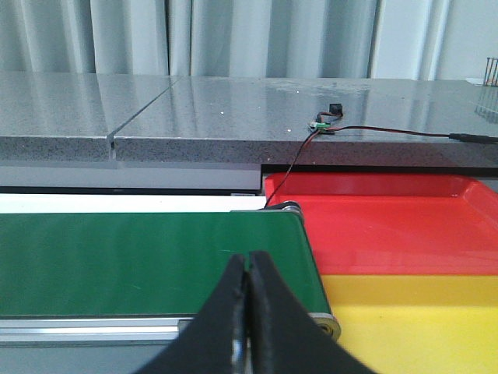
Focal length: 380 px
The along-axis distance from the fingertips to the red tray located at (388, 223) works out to 37.2 cm.
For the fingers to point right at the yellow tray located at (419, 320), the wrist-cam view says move down.
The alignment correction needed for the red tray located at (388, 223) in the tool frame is 18.7 cm right and 17.0 cm down.
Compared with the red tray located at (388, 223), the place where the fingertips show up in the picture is lower.
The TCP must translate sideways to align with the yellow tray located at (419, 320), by 15.6 cm right.
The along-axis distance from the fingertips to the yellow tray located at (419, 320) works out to 19.4 cm.
